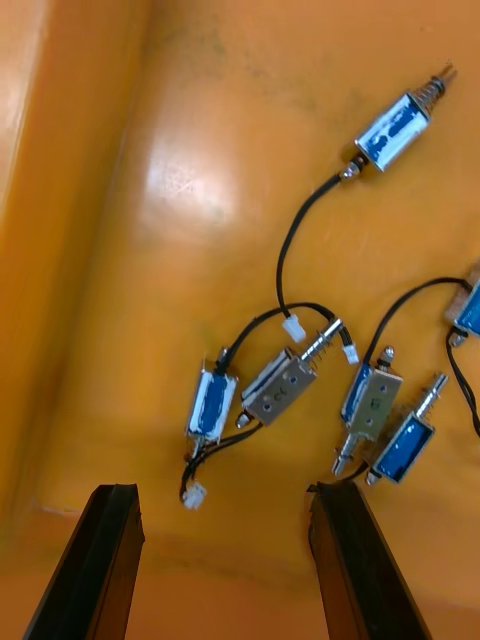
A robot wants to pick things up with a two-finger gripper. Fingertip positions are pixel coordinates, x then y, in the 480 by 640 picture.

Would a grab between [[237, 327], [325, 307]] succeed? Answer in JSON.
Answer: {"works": true}

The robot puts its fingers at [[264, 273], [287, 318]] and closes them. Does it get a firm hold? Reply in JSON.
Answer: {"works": false, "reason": "finger_hits_object"}

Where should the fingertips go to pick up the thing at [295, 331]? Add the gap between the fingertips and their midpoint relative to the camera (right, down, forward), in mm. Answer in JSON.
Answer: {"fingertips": [[236, 305], [326, 299]], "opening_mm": 37, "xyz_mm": [21, -3, 159]}

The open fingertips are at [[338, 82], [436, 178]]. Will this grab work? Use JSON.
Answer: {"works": true}

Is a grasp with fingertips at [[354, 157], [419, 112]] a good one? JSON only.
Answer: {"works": false, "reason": "too_narrow"}

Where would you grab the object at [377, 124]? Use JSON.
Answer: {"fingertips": [[365, 87], [425, 161]]}

